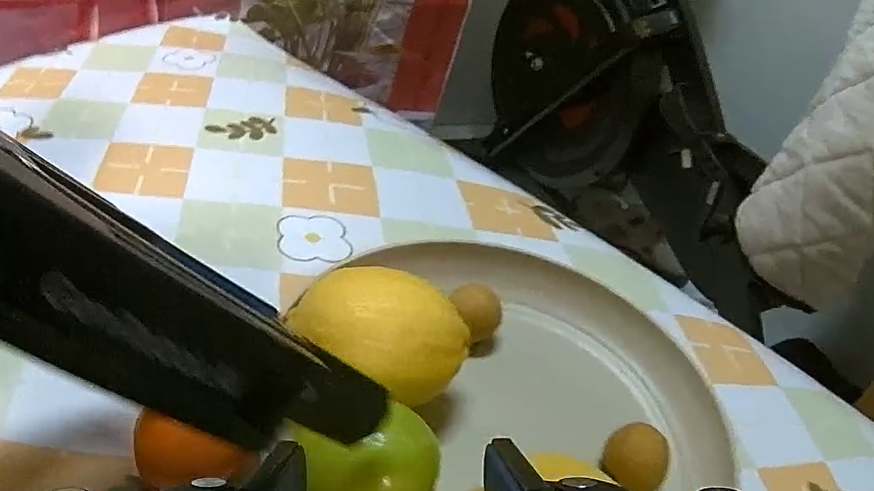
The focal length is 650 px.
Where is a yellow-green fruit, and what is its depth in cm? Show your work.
Position in the image: (384, 321)
Endpoints: (319, 279), (457, 371)
Size in pixels = sqrt((457 - 319)^2 + (371 - 279)^2) = 166 px
Physical size ≈ 5.9 cm
Distance from the camera = focal length * physical size / size in pixels = 650 * 5.9 / 166 = 23.1 cm
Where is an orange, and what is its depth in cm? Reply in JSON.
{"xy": [174, 453], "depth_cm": 19.5}
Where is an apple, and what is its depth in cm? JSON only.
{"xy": [370, 488], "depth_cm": 18.6}
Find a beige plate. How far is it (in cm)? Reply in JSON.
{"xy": [575, 364], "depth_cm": 28.8}
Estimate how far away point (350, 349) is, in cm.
21.4
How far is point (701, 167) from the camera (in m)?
0.731
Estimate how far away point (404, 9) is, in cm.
98.1
